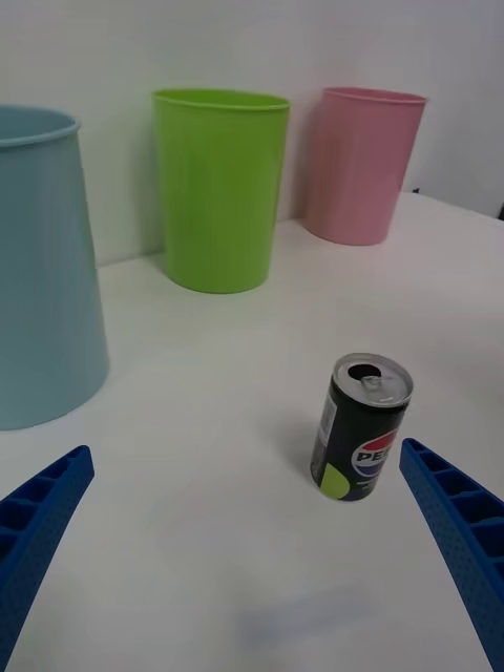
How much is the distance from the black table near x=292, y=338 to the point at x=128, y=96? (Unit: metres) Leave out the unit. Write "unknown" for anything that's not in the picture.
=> unknown
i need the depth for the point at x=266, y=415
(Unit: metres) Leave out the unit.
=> 0.377
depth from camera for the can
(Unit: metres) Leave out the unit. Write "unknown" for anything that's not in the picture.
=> 0.263
